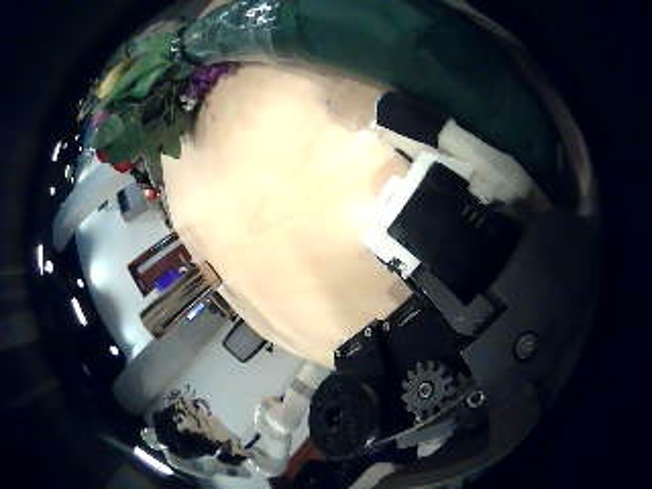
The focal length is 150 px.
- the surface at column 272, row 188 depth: 11.2 centimetres
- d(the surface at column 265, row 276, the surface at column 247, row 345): 210.0 centimetres
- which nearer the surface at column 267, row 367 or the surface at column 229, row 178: the surface at column 229, row 178
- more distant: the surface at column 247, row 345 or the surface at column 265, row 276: the surface at column 247, row 345
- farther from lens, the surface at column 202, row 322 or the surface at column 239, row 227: the surface at column 202, row 322
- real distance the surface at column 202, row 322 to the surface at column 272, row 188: 282.0 centimetres
